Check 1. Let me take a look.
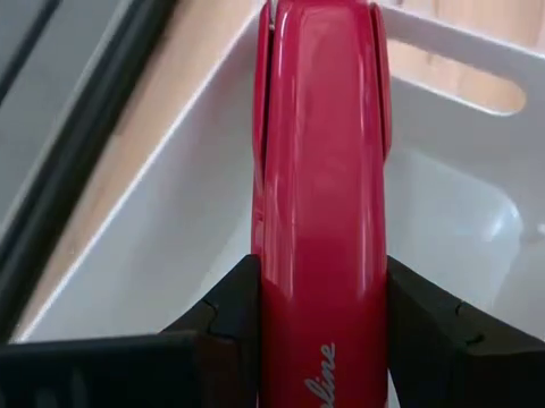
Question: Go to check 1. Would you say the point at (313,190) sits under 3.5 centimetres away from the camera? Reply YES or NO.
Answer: NO

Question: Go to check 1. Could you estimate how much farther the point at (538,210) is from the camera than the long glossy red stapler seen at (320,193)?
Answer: 7.8 centimetres

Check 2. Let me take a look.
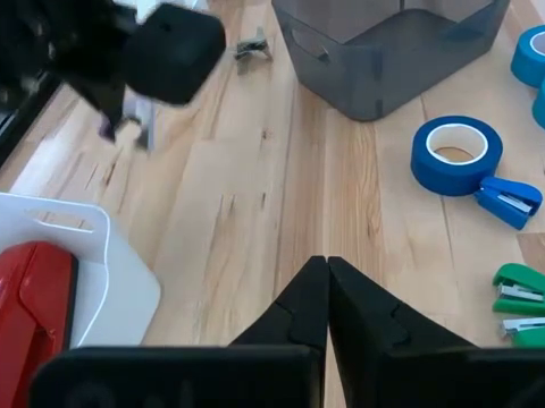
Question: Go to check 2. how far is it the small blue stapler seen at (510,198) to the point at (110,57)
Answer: 26.9 centimetres

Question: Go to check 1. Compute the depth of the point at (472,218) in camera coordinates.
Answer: 16.9 centimetres

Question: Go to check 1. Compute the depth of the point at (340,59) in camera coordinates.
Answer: 9.7 centimetres

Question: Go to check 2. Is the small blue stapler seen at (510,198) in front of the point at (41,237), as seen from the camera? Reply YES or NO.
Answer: YES

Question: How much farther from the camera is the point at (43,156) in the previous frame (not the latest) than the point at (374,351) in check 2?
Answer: 16.6 centimetres

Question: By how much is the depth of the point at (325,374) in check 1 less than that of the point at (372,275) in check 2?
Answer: 16.5 centimetres

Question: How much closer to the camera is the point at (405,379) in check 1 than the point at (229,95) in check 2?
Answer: 32.6 centimetres

